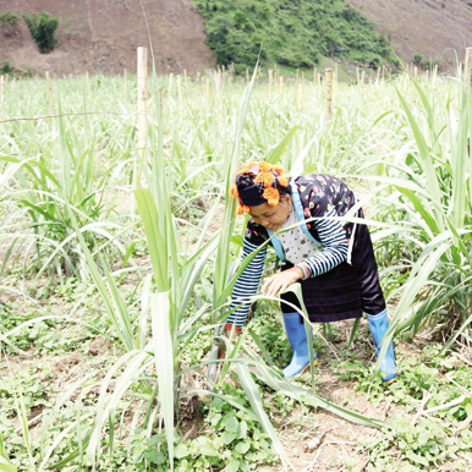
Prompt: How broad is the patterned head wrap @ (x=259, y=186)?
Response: ~0.7 ft

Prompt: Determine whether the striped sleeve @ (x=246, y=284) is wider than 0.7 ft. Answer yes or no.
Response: No

